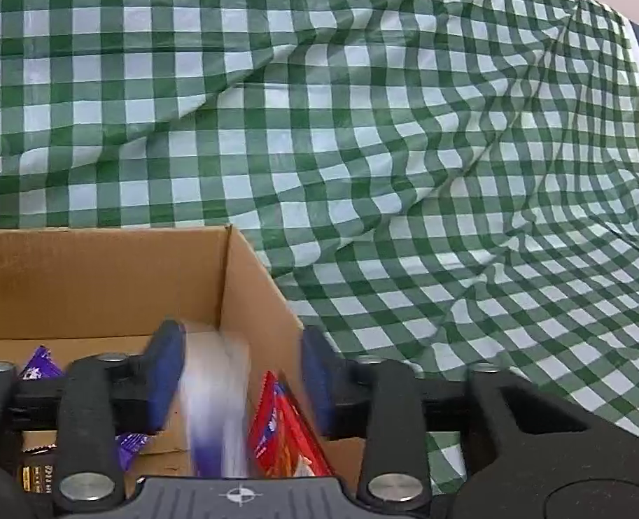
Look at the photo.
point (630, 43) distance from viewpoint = 972mm.
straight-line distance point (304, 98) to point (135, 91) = 213mm.
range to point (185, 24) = 562mm.
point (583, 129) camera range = 899mm.
